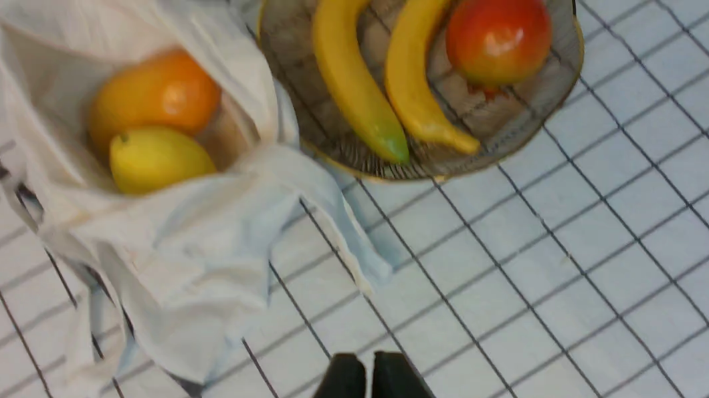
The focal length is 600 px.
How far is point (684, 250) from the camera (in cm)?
44.0
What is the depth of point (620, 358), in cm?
42.4
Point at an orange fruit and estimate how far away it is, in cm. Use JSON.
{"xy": [154, 99], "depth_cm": 42.7}
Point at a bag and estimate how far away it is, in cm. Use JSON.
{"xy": [178, 254], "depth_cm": 38.6}
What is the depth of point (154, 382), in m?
0.45
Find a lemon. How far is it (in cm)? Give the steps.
Position in the image: (158, 159)
Edge pixels: (111, 170), (197, 143)
Size in pixels = √((197 - 111)² + (170 - 143)²) = 90 px
True size ≈ 5.8 cm
Distance = focal length · true size / size in pixels = 600 · 5.8 / 90 = 38.7 cm
